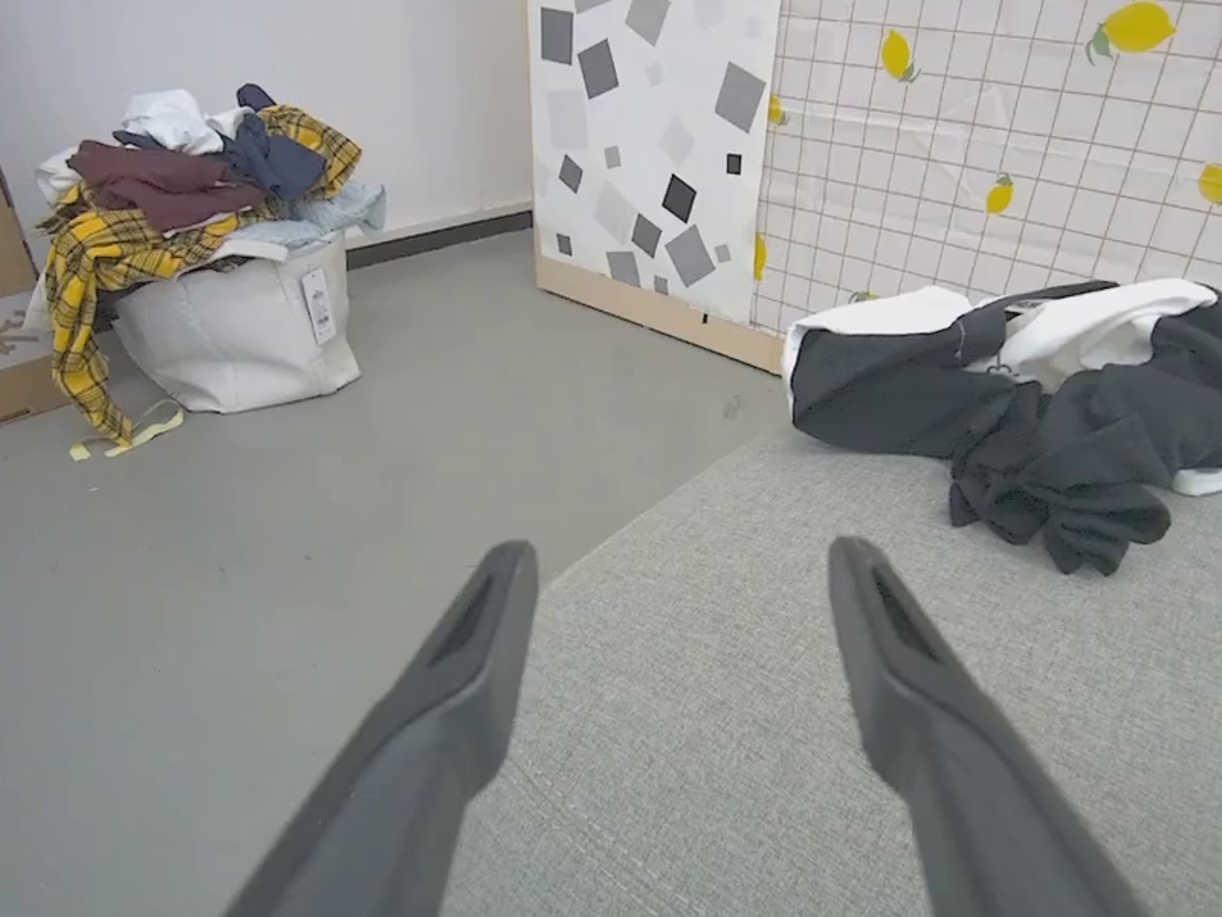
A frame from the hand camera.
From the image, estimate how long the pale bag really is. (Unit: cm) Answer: 31.9
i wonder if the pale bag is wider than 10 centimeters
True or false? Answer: true
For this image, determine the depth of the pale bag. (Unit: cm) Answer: 107.2
